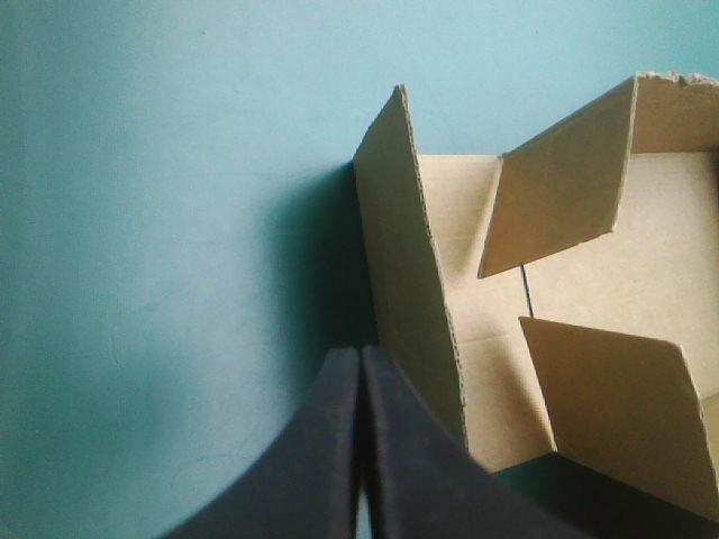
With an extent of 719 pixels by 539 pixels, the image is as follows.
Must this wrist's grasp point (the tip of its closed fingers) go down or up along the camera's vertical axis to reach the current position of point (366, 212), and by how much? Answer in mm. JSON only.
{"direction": "up", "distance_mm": 47}

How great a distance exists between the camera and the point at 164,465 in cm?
23.4

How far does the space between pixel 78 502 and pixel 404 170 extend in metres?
0.18

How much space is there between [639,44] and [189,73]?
0.34 m

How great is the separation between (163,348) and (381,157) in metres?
0.13

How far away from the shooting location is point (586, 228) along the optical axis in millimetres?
238

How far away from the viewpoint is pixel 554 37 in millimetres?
384

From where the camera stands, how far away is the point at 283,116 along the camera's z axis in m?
0.29

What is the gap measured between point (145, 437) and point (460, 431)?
0.13m

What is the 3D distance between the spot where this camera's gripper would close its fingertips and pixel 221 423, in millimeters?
148

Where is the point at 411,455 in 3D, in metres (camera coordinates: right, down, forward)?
(0.008, 0.029, 0.076)

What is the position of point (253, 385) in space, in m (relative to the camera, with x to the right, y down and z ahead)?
(-0.047, 0.066, 0.255)

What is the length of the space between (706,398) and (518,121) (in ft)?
0.73

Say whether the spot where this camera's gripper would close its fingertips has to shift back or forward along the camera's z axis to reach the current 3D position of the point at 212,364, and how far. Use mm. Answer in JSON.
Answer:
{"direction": "forward", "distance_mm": 129}

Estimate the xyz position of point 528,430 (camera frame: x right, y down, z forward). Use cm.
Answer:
(9.7, 10.5, 31.2)

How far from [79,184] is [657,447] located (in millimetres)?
272

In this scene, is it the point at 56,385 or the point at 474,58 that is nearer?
the point at 56,385

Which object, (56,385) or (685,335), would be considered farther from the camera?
(685,335)

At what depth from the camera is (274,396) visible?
25.8 cm

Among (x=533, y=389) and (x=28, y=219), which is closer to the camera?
(x=28, y=219)

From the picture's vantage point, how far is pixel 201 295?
0.25 m

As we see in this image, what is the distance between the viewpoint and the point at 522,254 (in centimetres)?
28.1

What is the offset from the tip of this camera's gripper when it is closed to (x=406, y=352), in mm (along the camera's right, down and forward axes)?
(21, 18, 129)

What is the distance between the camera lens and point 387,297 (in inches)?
10.51

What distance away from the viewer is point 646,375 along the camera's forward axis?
23.9cm
